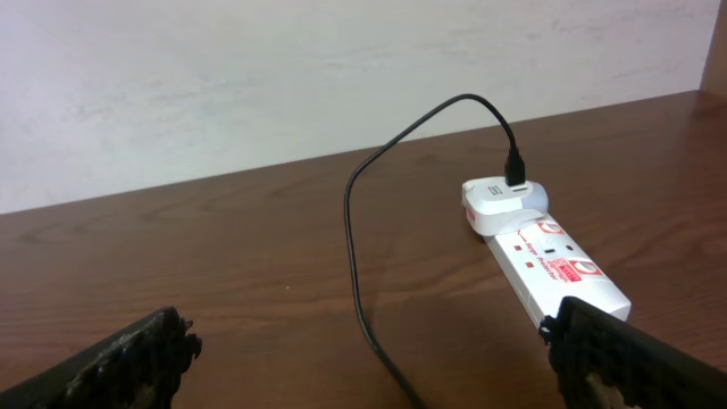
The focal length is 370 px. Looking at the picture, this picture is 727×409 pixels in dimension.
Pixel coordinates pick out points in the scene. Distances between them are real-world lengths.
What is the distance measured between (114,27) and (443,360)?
0.588 meters

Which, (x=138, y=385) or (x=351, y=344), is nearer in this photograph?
(x=138, y=385)

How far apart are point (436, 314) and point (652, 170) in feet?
1.077

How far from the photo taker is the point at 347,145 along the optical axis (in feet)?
2.027

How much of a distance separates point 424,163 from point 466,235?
17.4 centimetres

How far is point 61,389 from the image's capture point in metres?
0.060

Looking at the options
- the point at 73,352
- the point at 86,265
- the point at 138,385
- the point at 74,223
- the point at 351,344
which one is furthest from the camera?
the point at 74,223

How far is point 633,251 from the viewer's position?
0.323 metres

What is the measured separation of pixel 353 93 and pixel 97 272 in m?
0.418

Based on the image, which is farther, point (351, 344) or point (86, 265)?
point (86, 265)

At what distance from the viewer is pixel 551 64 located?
565mm

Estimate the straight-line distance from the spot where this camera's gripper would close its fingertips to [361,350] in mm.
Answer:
201

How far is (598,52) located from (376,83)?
342 millimetres

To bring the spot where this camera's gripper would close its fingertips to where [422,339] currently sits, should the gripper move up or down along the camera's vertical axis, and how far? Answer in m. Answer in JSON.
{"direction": "down", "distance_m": 0.069}

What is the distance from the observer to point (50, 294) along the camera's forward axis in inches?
16.41

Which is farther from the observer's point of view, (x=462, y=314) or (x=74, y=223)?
(x=74, y=223)

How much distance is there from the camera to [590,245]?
0.337 meters

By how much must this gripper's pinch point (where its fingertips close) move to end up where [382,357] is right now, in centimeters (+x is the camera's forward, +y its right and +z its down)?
(17.5, 1.6, 7.9)

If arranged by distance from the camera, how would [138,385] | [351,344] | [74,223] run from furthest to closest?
[74,223], [351,344], [138,385]

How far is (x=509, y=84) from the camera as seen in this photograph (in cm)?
57.8

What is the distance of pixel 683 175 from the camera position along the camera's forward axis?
404 mm

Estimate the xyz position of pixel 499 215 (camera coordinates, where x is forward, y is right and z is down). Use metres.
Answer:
(0.325, 0.123, 0.011)

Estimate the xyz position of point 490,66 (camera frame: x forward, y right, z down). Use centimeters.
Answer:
(56.2, 19.9, -20.8)

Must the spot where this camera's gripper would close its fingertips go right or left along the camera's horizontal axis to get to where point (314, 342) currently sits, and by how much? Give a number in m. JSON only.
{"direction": "left", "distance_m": 0.037}

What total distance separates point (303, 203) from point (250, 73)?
0.729 feet

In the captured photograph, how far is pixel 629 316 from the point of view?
0.877 ft

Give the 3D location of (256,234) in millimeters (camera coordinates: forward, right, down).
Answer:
(443, -125, 38)
